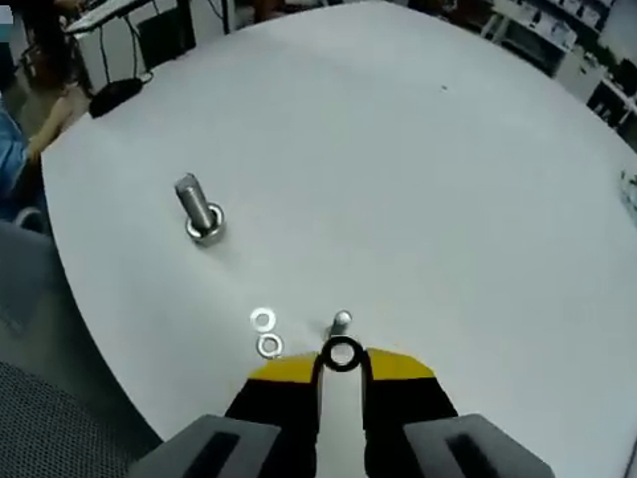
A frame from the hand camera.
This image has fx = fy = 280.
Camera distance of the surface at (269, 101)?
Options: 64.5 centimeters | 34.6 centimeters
34.6 centimeters
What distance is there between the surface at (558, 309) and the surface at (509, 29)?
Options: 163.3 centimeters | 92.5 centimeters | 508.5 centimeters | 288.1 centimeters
508.5 centimeters
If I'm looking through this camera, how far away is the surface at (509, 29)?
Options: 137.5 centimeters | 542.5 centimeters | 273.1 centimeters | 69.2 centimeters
273.1 centimeters
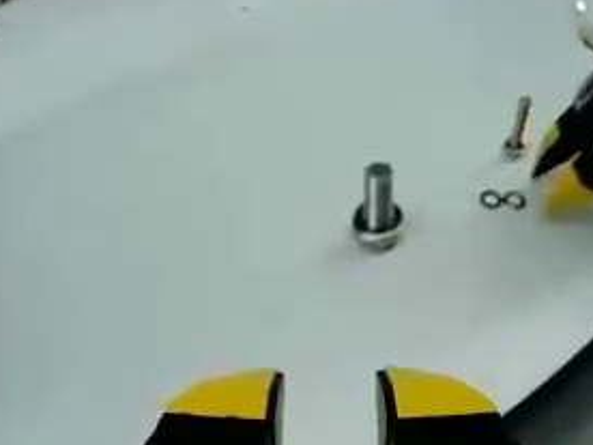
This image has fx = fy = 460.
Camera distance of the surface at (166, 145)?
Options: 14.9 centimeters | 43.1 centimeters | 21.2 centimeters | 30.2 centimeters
43.1 centimeters
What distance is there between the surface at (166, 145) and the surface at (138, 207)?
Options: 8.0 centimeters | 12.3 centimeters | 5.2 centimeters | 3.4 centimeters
8.0 centimeters
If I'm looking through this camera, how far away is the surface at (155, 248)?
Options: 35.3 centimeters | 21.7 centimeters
35.3 centimeters
